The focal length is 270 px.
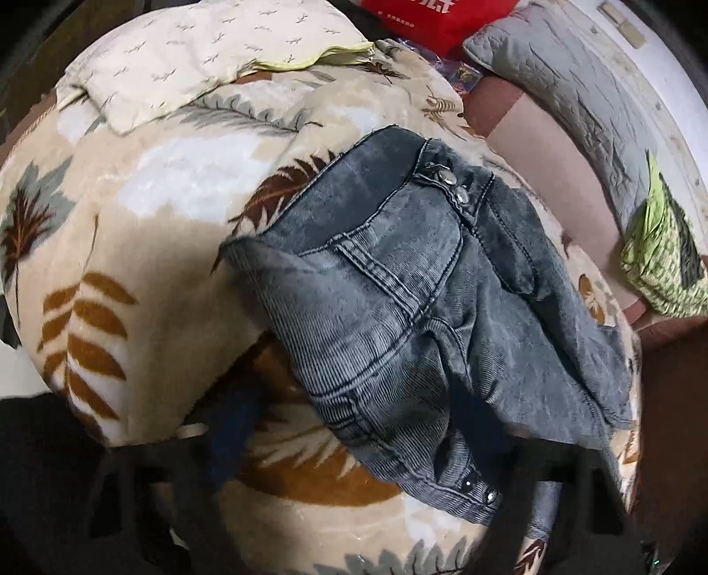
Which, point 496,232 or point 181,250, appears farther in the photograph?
point 496,232

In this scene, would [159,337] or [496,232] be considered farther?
[496,232]

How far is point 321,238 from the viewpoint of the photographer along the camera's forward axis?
0.494 feet

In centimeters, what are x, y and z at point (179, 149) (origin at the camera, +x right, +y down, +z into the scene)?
(-12.3, -10.9, 14.0)

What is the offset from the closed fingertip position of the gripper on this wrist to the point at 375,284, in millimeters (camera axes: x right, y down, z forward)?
(11, -44, 8)

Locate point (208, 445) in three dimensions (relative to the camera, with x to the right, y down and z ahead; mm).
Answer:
(-42, 41, 62)

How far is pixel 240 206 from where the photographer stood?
142 mm

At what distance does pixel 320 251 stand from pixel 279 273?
0.051m

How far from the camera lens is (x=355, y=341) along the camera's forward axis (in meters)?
0.110

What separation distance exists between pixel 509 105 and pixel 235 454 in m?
0.694

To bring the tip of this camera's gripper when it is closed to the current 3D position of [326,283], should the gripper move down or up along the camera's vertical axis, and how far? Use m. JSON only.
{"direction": "up", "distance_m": 0.043}

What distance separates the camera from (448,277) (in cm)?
16.1

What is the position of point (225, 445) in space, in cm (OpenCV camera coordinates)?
(-4.0, 4.4, 6.9)

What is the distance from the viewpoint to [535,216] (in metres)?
0.198

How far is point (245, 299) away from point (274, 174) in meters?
0.078

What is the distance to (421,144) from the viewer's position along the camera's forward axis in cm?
20.2

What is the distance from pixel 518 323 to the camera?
0.212 metres

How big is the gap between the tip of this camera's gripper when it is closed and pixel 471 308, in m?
0.084

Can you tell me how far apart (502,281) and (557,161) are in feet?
1.582

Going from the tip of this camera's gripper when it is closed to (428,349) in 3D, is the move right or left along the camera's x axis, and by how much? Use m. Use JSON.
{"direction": "right", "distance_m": 0.037}

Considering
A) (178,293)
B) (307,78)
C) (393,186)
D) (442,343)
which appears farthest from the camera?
(307,78)

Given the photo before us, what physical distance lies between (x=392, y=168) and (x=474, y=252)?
91mm

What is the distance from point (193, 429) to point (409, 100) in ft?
1.291

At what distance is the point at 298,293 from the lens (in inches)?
3.95

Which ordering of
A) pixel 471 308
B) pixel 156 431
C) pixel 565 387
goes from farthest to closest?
pixel 565 387, pixel 471 308, pixel 156 431

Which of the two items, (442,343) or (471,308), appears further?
(471,308)

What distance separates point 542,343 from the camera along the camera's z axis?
0.705ft
